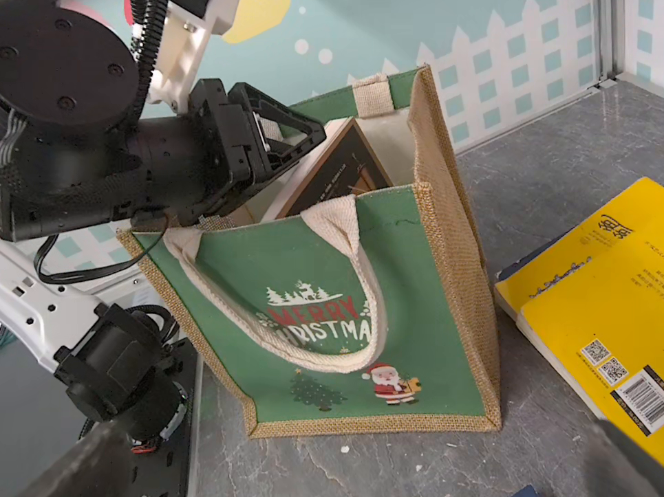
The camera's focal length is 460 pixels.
the white handle at (334,221) left/right of gripper:
left
the brown-edged book left/right of gripper:
left
the canvas bag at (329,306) left/right of gripper:
left
the white handle at (334,221) forward distance from tips along the gripper's axis:
19.4 cm
